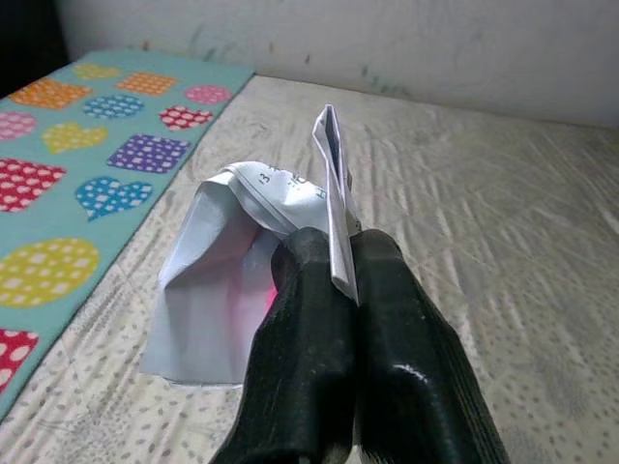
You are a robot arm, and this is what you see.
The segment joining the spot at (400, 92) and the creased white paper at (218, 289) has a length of 126.5 centimeters.
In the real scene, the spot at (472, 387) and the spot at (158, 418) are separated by 42.0 centimeters, point to point.
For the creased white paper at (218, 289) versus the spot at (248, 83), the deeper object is the spot at (248, 83).
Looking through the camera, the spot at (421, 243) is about 68.0 centimeters away.
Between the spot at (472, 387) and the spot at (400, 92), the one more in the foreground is the spot at (472, 387).
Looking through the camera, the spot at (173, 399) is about 41.8 centimeters away.
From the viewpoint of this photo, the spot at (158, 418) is 40.2 centimeters away.
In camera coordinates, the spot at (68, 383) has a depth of 41.9 centimeters.
